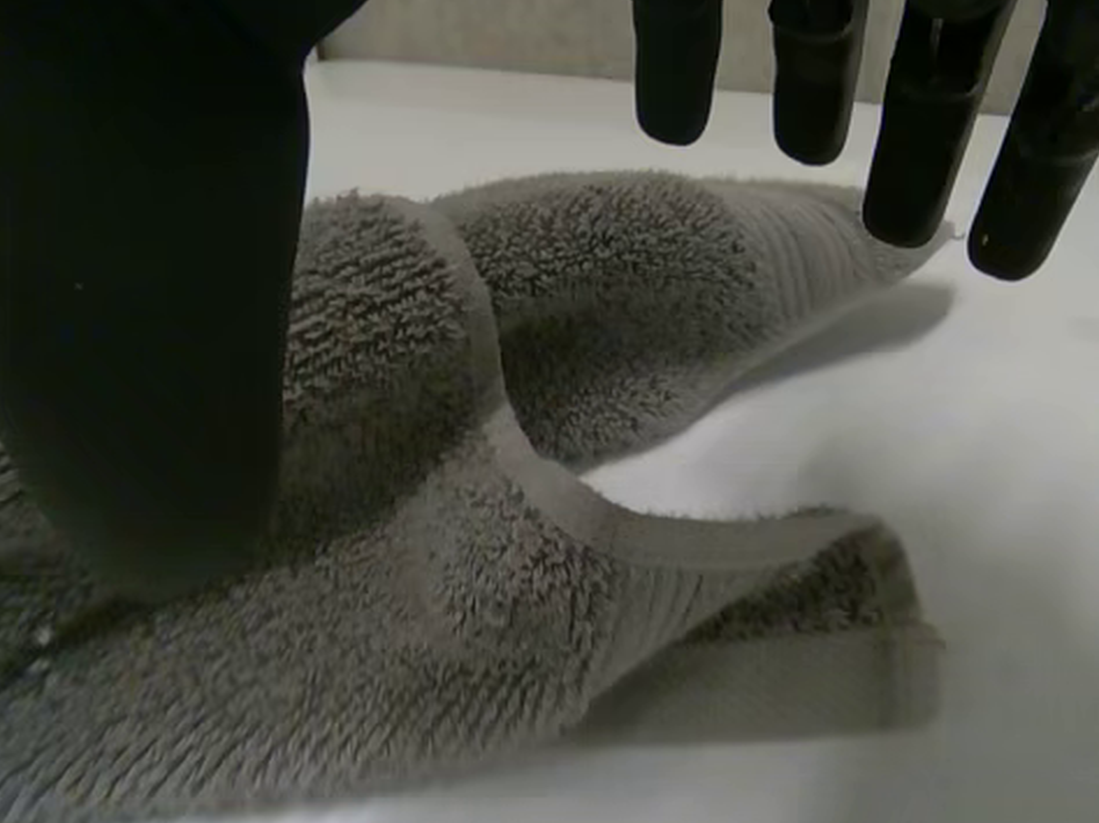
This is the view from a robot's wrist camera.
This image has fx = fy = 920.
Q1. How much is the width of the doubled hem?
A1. about 0.9 inches

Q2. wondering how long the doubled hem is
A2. about 2.8 inches

